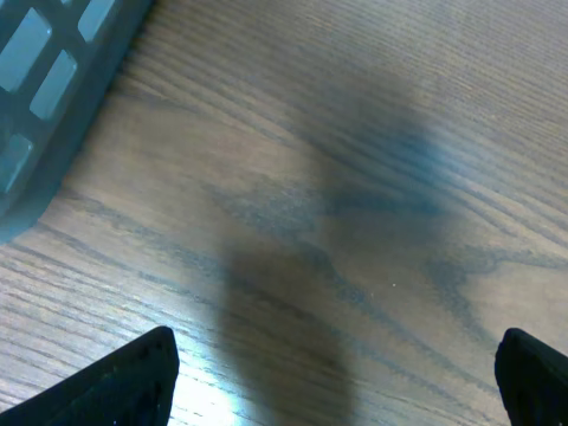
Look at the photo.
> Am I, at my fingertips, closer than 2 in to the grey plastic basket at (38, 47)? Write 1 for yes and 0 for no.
0
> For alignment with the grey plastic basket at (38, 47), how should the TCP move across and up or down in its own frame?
left by 4.0 in; up by 2.6 in
